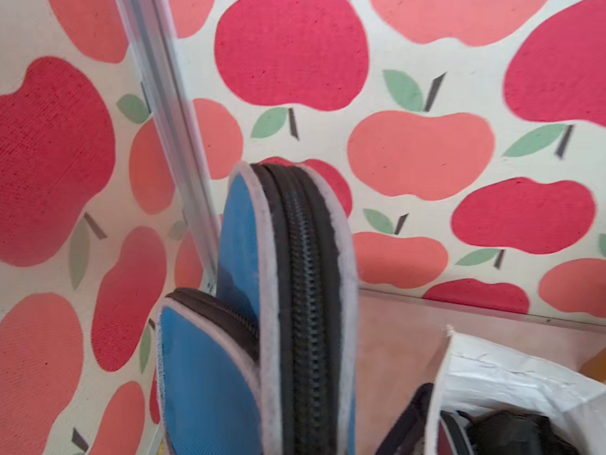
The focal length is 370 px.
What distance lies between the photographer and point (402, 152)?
0.514 m

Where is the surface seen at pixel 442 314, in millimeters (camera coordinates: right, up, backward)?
(248, -149, -655)

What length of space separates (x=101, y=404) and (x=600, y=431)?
0.516 metres

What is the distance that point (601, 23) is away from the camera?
389 millimetres

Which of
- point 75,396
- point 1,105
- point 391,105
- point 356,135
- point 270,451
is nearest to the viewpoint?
point 270,451

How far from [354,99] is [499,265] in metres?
0.362

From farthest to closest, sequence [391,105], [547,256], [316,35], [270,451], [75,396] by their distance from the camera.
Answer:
[547,256] > [391,105] > [316,35] > [75,396] > [270,451]

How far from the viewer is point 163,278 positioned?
1.800ft

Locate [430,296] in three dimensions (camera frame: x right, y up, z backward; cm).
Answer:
(24.1, -12.5, -69.8)

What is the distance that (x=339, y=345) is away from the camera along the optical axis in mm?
70

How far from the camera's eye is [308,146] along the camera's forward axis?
53.2 cm

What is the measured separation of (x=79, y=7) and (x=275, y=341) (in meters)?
0.407

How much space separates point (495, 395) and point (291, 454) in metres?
0.395

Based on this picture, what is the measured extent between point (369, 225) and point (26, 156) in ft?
1.516

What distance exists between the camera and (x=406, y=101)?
1.535 feet

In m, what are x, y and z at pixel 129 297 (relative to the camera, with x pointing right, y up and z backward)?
(-0.226, -0.086, -0.460)

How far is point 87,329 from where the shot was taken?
0.384 m

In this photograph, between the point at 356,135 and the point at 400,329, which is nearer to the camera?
the point at 356,135

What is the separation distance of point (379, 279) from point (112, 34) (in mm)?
536

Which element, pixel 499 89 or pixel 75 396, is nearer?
pixel 75 396

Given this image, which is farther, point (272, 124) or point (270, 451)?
point (272, 124)

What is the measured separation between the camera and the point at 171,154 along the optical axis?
0.521 m

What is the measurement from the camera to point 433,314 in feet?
2.149
